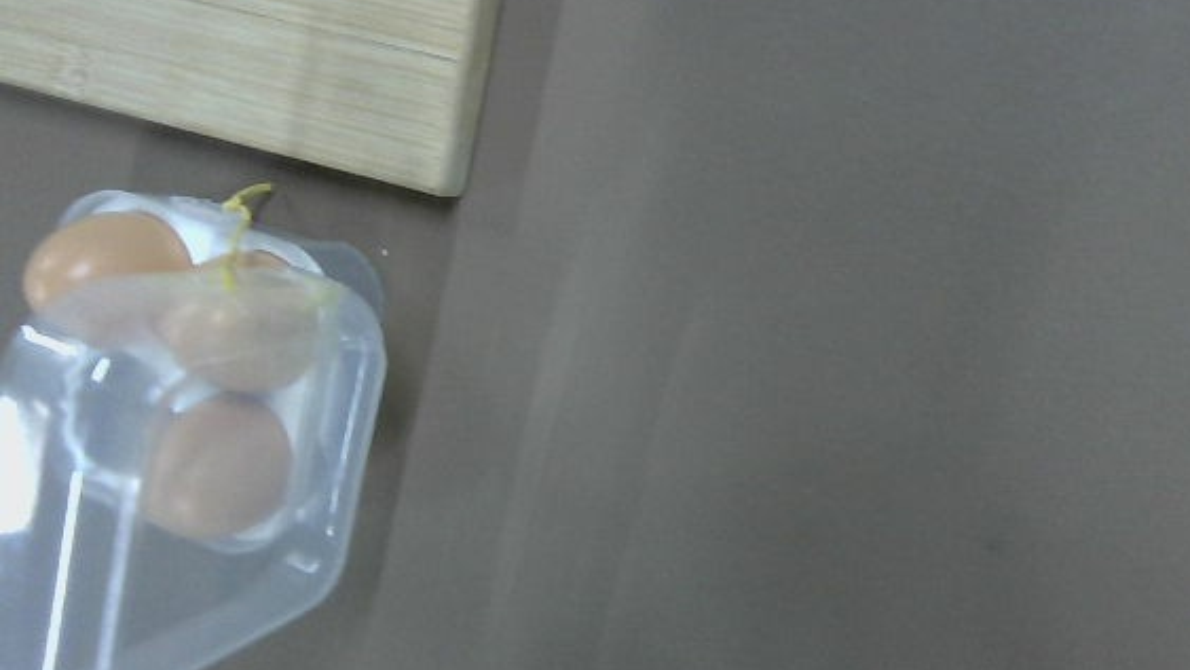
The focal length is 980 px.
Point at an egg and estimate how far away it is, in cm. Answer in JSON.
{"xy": [218, 470], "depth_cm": 26.6}
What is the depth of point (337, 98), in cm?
30.8
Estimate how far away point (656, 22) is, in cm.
29.8
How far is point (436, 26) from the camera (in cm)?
30.0
